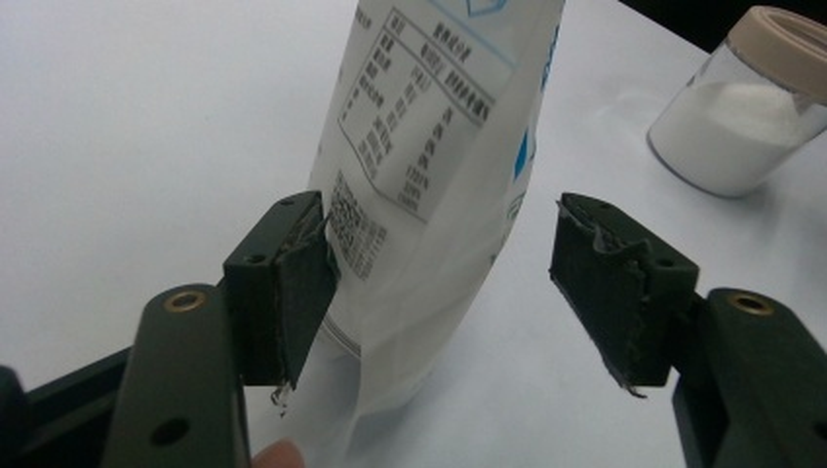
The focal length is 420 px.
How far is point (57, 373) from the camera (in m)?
0.124
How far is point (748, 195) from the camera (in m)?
0.299
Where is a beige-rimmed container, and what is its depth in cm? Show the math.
Location: (746, 114)
Endpoints: (704, 62), (802, 143)
Apparent span = sqrt((802 - 704)^2 + (143 - 62)^2) = 127 px
Physical span: about 7.4 cm
Distance = focal length * physical span / apparent span = 420 * 7.4 / 127 = 24.5 cm
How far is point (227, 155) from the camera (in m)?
0.196
